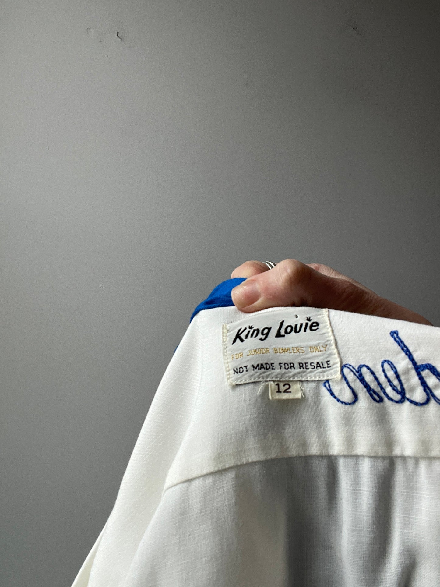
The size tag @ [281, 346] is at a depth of 9.9 in.
